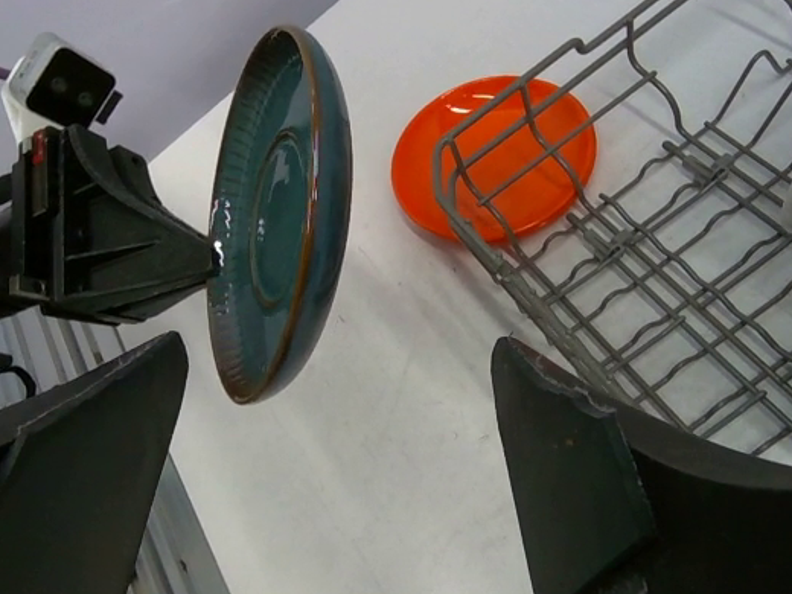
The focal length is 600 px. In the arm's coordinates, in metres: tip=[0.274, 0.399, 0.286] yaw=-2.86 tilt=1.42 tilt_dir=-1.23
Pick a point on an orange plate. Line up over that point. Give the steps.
Orange plate: pixel (539, 195)
Going straight down, the gripper lands at: (515, 512)
Offset right in the image ≈ 0.047 m
Offset up in the image ≈ 0.208 m
Image right, in the arm's axes = (cos(yaw), sin(yaw)) = (cos(-2.86), sin(-2.86)) = (-0.961, -0.278)
Image up, in the arm's axes = (-sin(yaw), cos(yaw)) = (0.278, -0.961)
Move = offset right · image right + offset up · image up = 0.047 · (-0.961, -0.278) + 0.208 · (0.278, -0.961) = (0.013, -0.213) m
Goal = tip + move = (0.274, 0.399) + (0.013, -0.213) = (0.287, 0.186) m
Distance to move = √(0.013² + (-0.213)²) = 0.213 m
Lined up before moving (within 0.02 m)? 0.213 ≥ 0.02, so no
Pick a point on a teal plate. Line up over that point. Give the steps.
Teal plate: pixel (282, 185)
Going straight down, the gripper lands at: (515, 512)
Offset right in the image ≈ -0.046 m
Offset up in the image ≈ 0.099 m
Image right, in the arm's axes = (cos(yaw), sin(yaw)) = (cos(-2.86), sin(-2.86)) = (-0.961, -0.278)
Image up, in the arm's axes = (-sin(yaw), cos(yaw)) = (0.278, -0.961)
Move = offset right · image right + offset up · image up = -0.046 · (-0.961, -0.278) + 0.099 · (0.278, -0.961) = (0.072, -0.082) m
Goal = tip + move = (0.274, 0.399) + (0.072, -0.082) = (0.346, 0.317) m
Distance to move = √(0.072² + (-0.082)²) = 0.109 m
Lined up before moving (within 0.02 m)? 0.109 ≥ 0.02, so no
